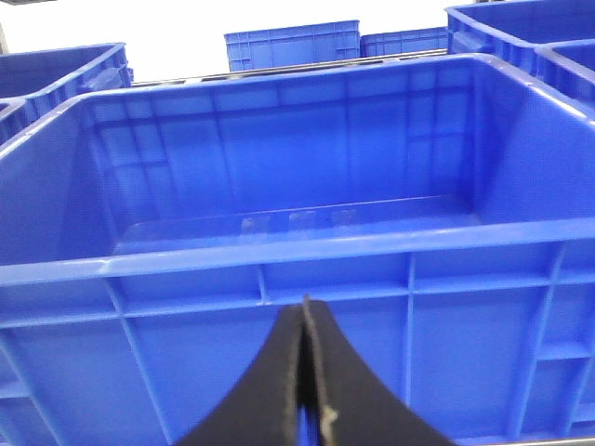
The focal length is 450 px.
Estimate how far from the lens the point at x=353, y=316 is. In millimetres, please.
=> The distance between the camera and the point at x=353, y=316 comes out to 219 millimetres.
What distance is there between the point at x=221, y=331 and the point at x=232, y=161, in millimetres?
=> The point at x=221, y=331 and the point at x=232, y=161 are 304 millimetres apart.
Range to the point at x=480, y=77, in millimetres?
=> The z-distance from the camera to the point at x=480, y=77 is 443 millimetres.
So how much further back is the point at x=232, y=161 than the point at x=429, y=262, then, in millimetres?
=> Relative to the camera, the point at x=232, y=161 is deeper than the point at x=429, y=262 by 297 millimetres.
Is the point at x=37, y=98 out past 400 millimetres from the camera? Answer yes or no.
=> Yes.
Please give distance of the point at x=480, y=77 from the point at x=37, y=98. In millimetres, please.
=> Measured in 3D, the distance from the point at x=480, y=77 to the point at x=37, y=98 is 455 millimetres.
